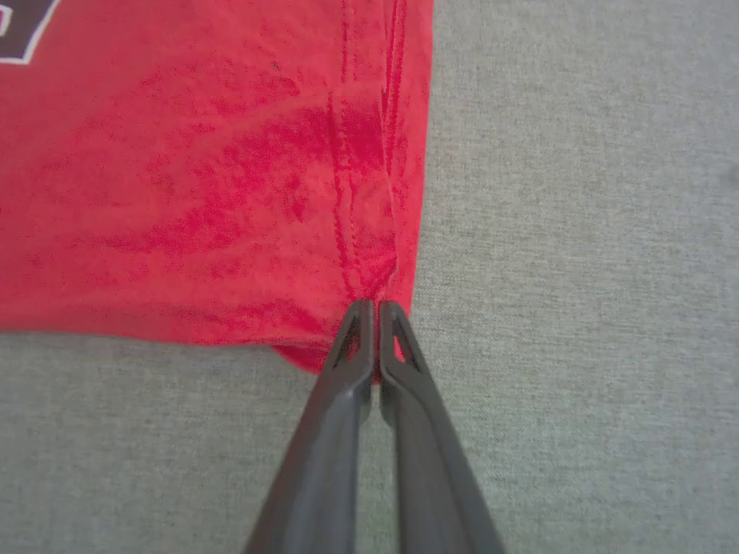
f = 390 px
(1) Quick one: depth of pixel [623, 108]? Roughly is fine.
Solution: 6 inches.
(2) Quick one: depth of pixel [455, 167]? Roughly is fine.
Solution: 6 inches.
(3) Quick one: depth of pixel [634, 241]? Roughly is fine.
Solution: 5 inches.
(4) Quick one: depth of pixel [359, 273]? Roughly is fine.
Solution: 5 inches.
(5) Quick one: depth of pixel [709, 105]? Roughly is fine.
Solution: 6 inches.
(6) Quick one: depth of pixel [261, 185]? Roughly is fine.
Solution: 5 inches.
